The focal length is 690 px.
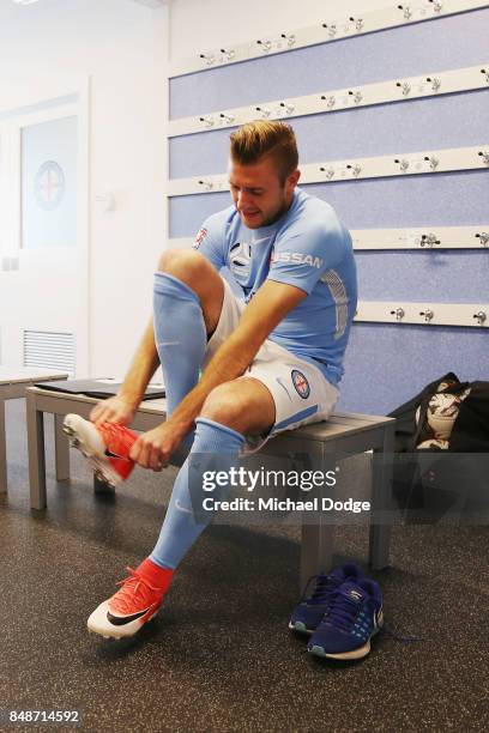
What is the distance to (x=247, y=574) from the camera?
1707mm

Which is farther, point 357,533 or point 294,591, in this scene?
point 357,533

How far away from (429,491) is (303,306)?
0.95 meters

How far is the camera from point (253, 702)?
114cm

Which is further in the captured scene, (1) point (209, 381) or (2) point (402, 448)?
(2) point (402, 448)

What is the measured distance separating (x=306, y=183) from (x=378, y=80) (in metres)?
0.50

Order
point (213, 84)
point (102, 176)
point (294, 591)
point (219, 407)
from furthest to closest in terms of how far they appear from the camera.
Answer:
point (102, 176) → point (213, 84) → point (294, 591) → point (219, 407)

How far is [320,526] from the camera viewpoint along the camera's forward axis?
57.3 inches

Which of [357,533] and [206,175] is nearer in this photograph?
[357,533]

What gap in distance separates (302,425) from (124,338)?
2.51 meters

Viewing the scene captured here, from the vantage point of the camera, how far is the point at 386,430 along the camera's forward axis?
5.59 feet

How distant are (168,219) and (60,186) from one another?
1.29 m

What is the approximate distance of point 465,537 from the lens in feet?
6.57

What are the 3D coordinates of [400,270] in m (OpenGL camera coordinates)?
(0.63, 0.39, -2.78)

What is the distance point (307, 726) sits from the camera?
108 cm

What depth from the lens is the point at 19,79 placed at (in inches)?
175

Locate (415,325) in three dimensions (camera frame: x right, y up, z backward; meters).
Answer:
(0.68, 0.16, -2.76)

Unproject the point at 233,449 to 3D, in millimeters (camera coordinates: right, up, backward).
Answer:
(-22, -158, -1321)

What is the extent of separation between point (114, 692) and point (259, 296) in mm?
780

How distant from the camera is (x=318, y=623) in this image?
135cm

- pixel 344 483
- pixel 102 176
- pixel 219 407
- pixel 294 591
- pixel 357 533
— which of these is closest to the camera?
pixel 219 407

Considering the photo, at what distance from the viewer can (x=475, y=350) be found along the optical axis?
103 inches

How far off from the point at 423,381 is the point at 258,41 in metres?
1.70
